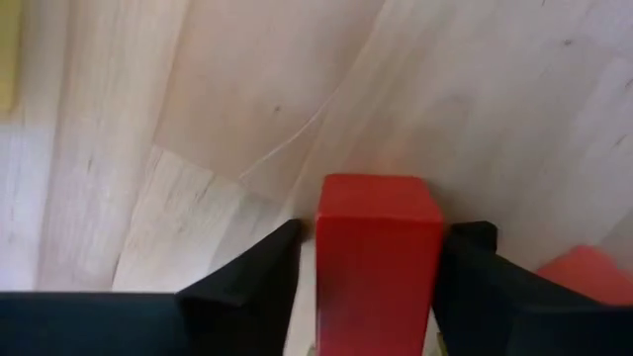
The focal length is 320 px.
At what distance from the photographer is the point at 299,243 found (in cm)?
9.9

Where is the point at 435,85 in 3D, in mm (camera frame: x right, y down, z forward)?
(31, -26, 86)

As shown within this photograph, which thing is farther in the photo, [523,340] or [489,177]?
[489,177]

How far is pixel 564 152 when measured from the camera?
8.9cm

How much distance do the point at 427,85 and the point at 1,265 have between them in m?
0.170

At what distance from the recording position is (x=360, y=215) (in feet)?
0.244

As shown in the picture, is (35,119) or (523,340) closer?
(523,340)

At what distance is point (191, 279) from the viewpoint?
118 millimetres

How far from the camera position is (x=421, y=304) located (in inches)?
3.19

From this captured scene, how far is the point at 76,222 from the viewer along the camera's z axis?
11.4 centimetres

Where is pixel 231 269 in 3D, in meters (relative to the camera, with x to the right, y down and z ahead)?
(-0.019, 0.019, 0.070)

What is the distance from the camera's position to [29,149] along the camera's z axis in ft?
0.346

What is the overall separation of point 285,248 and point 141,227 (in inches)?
2.42

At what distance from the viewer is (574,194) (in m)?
0.093

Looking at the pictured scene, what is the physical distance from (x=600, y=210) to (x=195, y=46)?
12.7 cm

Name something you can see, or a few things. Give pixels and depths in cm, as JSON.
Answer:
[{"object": "red block", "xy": [376, 251], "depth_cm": 7.7}]

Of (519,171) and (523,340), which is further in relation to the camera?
(519,171)
